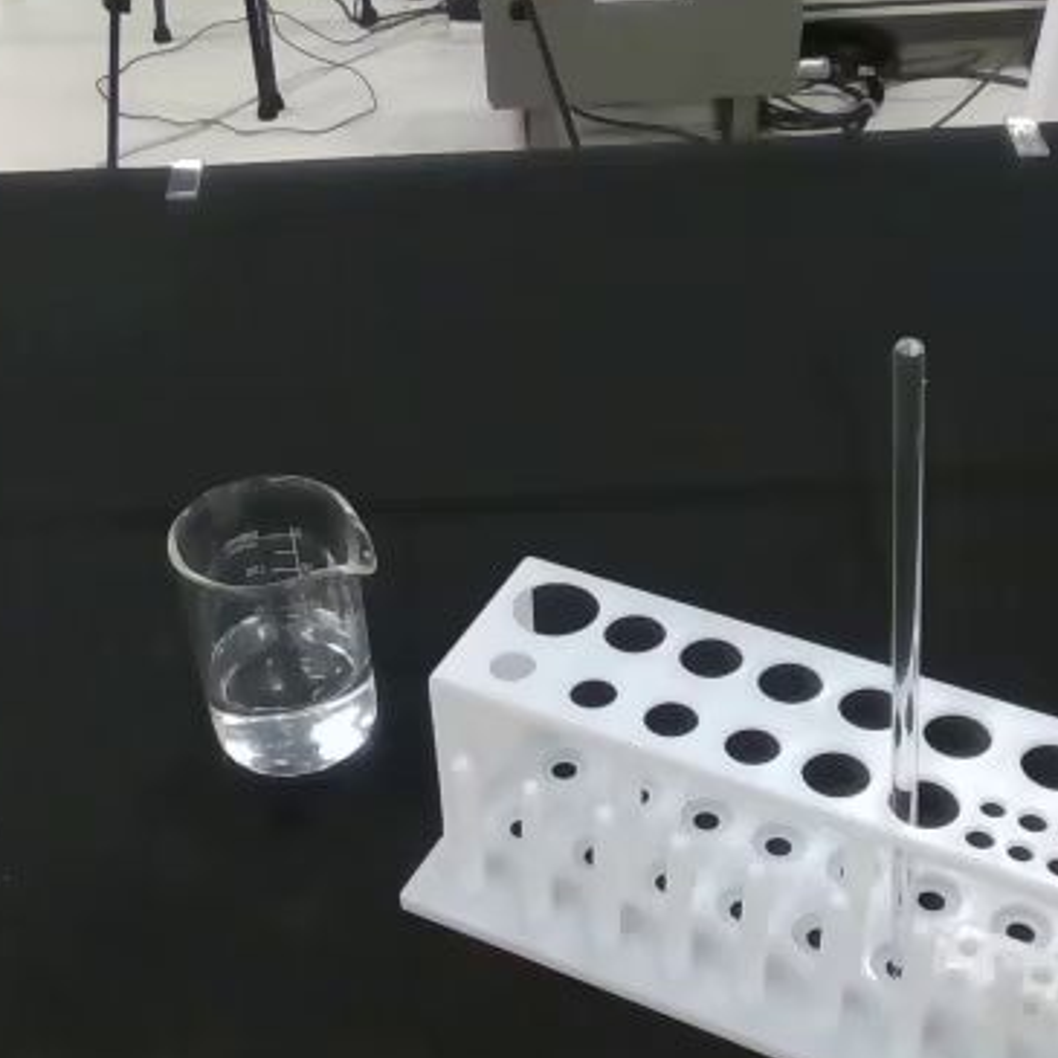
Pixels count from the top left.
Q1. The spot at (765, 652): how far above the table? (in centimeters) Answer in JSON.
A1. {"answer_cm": 9.0}

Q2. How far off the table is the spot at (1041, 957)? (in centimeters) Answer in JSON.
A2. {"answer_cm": 5.3}

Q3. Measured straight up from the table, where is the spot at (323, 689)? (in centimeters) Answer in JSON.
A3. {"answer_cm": 4.0}

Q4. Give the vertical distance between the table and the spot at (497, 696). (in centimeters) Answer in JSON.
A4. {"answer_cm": 8.8}

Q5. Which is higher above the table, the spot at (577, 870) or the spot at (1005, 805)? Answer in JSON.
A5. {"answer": "spot at (1005, 805)"}

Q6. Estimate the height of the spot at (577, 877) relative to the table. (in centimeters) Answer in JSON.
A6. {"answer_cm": 2.4}

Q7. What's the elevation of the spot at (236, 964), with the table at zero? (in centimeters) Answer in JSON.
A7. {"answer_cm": 0.0}

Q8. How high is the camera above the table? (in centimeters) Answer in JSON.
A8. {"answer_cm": 50.0}

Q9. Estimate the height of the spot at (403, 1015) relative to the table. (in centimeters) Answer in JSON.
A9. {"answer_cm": 0.0}

